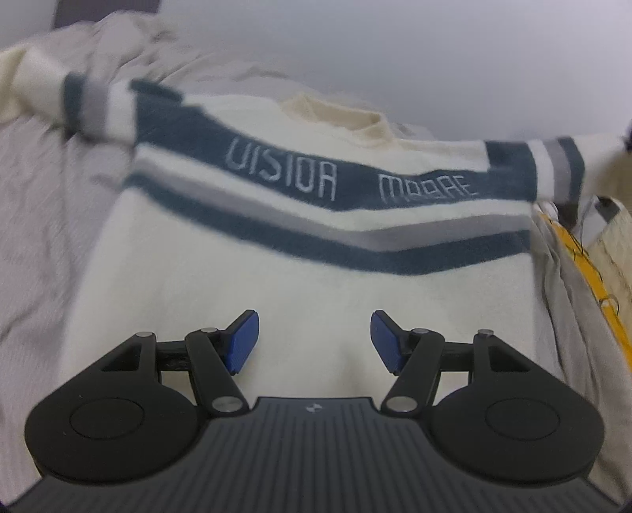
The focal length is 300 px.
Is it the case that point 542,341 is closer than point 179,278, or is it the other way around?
point 179,278

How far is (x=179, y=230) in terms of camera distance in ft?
0.688

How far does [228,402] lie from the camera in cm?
6.2

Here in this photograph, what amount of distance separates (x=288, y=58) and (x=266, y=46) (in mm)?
119

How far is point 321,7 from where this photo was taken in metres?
0.864

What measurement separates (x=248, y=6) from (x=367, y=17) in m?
0.515

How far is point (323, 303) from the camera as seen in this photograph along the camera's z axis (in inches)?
9.44

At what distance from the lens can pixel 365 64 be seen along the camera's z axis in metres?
0.991

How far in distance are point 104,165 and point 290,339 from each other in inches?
9.84

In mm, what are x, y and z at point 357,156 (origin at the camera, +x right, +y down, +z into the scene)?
(62, -152, 442)

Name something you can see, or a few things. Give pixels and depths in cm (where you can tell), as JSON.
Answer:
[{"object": "bed", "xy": [43, 221]}, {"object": "sweater", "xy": [244, 284], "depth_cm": 21.4}]

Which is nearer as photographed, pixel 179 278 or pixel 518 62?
pixel 179 278

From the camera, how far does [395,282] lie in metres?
0.294

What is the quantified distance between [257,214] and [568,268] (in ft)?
2.110

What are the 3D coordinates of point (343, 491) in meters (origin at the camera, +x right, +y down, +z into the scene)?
(0.004, 0.040, 0.038)

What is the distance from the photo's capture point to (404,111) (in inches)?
42.30

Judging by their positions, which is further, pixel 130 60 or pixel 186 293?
pixel 130 60

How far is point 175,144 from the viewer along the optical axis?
0.273 metres
